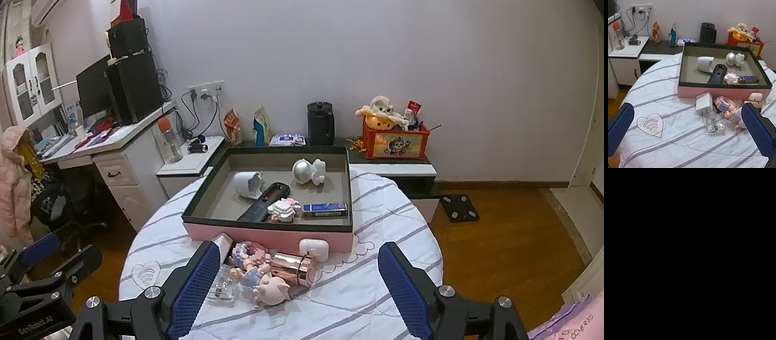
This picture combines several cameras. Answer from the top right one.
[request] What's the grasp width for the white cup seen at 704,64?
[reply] 4.6 centimetres
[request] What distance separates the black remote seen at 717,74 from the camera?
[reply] 41.7 centimetres
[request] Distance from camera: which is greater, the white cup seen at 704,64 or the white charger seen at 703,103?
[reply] the white cup
